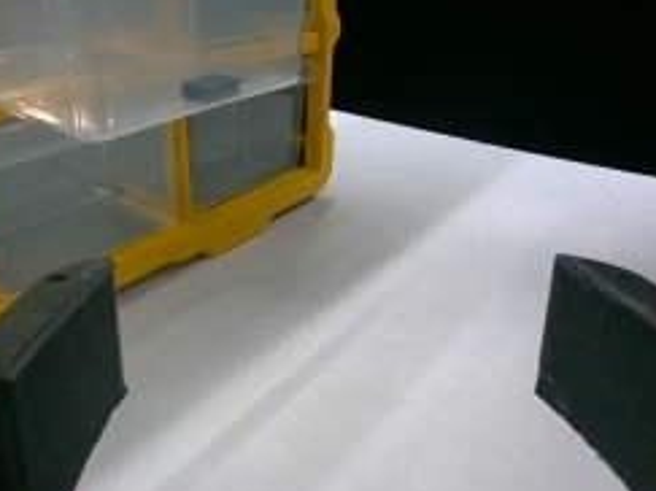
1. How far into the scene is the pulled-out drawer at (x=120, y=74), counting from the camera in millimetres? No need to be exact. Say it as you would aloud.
One hundred eighty-three millimetres
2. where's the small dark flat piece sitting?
in the upper clear drawer
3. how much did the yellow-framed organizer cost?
can't tell from the photo
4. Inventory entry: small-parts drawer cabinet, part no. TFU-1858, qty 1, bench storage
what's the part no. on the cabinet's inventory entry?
TFU-1858
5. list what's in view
yellow-framed cabinet, clear drawers, small dark block, two gripper fingers, white surface
